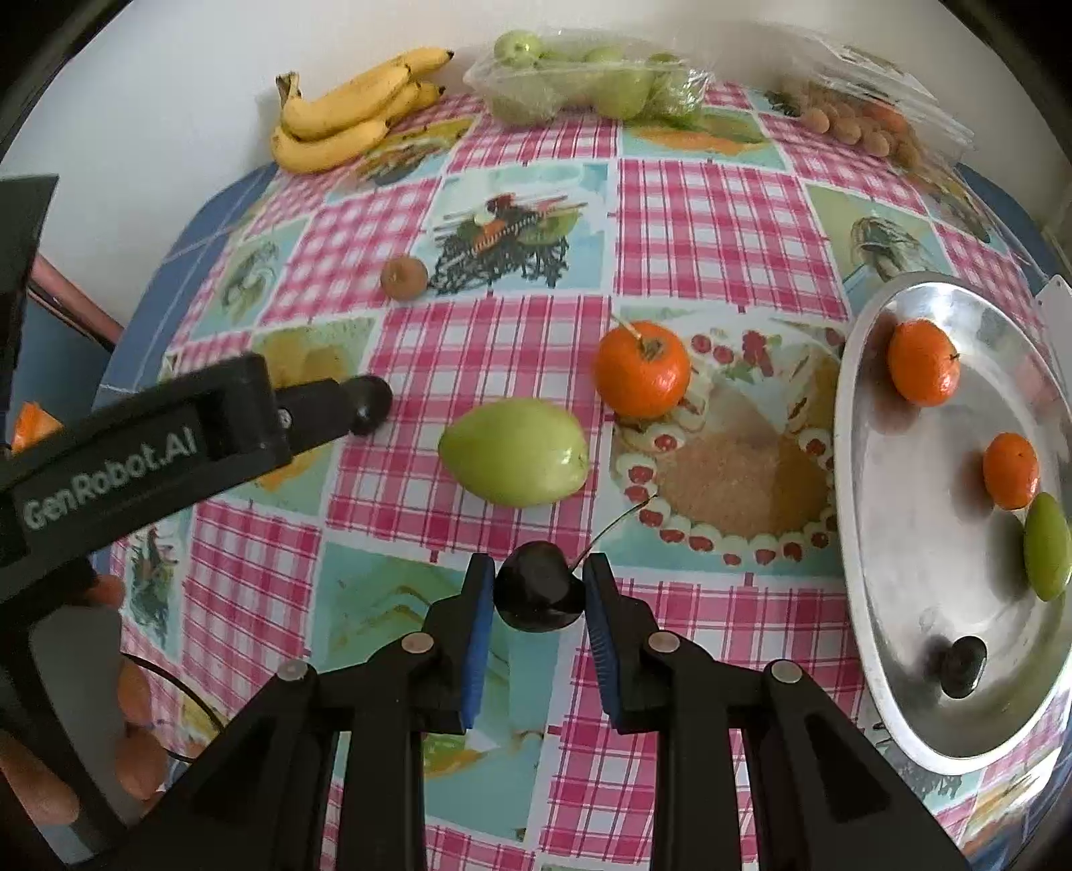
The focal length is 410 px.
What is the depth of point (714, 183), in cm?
18.9
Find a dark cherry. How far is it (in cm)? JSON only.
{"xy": [537, 593], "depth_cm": 11.1}
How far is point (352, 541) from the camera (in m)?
0.169
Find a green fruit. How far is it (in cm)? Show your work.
Location: (511, 451)
Endpoints: (444, 465), (586, 441)
Size in the image = sqrt((586 - 444)**2 + (465 - 441)**2) = 144 px
Real size ~ 5.0 cm
Depth = focal length * real size / size in the image = 410 * 5.0 / 144 = 14.2 cm
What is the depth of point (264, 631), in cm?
16.3
